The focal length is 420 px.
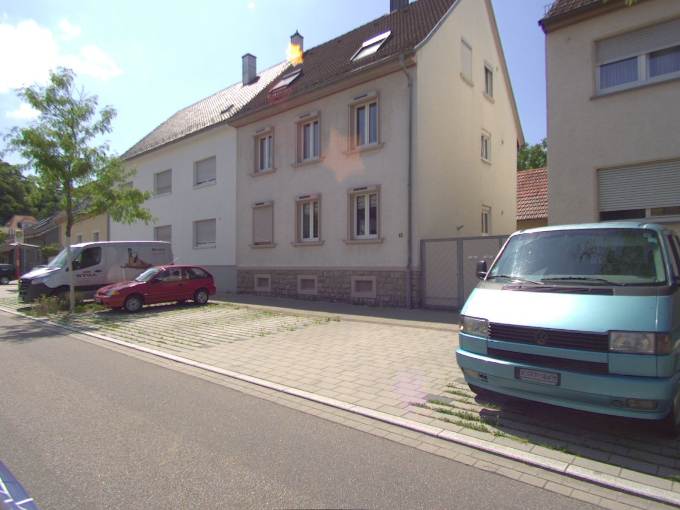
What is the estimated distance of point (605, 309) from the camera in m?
3.51

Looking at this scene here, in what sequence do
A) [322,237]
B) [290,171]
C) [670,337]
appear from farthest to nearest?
[290,171]
[322,237]
[670,337]

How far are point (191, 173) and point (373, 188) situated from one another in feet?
36.7

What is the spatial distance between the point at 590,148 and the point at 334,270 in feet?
26.4

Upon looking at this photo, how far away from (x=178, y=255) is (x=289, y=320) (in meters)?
12.2

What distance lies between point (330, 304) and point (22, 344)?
343 inches

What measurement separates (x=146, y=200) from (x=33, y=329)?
5.10 m

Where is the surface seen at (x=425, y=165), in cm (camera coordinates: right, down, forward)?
(259, -266, 1299)

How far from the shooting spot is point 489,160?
17364 mm

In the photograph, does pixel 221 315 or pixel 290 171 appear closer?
pixel 221 315

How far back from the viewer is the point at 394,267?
13.0m

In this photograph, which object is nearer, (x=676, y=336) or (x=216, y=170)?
(x=676, y=336)

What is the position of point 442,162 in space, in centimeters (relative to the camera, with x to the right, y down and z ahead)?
(331, -290, 1387)

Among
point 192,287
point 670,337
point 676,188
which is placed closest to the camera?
point 670,337

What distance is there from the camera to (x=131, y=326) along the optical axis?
10.5 metres

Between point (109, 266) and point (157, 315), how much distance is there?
166 inches

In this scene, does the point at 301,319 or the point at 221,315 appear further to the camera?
the point at 221,315

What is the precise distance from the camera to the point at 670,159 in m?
8.91

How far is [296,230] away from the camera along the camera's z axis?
15748 mm

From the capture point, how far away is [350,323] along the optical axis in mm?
10549

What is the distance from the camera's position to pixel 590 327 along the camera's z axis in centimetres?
351

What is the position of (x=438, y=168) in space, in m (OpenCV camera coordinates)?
(3.14, -2.69, 13.64)

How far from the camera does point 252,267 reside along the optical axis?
57.2ft
